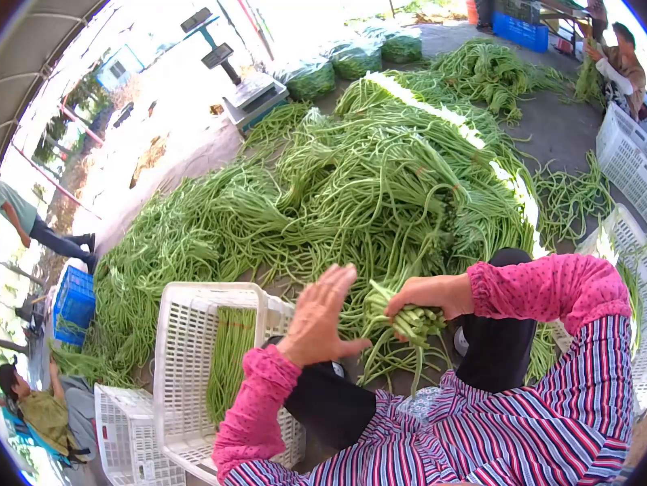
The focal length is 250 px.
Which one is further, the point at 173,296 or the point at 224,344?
the point at 224,344

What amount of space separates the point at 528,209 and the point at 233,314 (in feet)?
3.79

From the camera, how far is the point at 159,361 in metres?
0.60

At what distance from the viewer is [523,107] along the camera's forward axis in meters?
0.87

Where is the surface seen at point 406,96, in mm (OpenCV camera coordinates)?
(376, -672, 953)

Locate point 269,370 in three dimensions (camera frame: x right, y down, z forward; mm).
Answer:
(-71, 166, 289)

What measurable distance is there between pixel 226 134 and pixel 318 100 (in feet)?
2.33

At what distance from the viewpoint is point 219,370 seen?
0.80 meters

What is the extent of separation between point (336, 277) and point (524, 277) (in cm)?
25.3

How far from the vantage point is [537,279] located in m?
0.21

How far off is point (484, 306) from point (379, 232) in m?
0.53

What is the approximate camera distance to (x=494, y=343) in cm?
31.6

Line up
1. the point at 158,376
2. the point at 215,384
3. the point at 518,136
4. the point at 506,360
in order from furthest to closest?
the point at 518,136
the point at 215,384
the point at 158,376
the point at 506,360

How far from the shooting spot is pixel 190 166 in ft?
5.12

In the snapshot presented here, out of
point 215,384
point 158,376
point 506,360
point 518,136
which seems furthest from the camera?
point 518,136

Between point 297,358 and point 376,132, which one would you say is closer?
point 297,358

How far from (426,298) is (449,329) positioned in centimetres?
48.7

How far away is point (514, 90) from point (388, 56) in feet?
3.15

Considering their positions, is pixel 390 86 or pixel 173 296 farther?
pixel 390 86

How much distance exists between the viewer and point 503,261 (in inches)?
14.79

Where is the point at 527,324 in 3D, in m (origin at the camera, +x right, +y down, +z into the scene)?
(0.348, 0.139, 0.302)

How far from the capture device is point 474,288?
0.25 meters

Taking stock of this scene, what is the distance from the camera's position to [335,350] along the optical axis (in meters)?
0.32
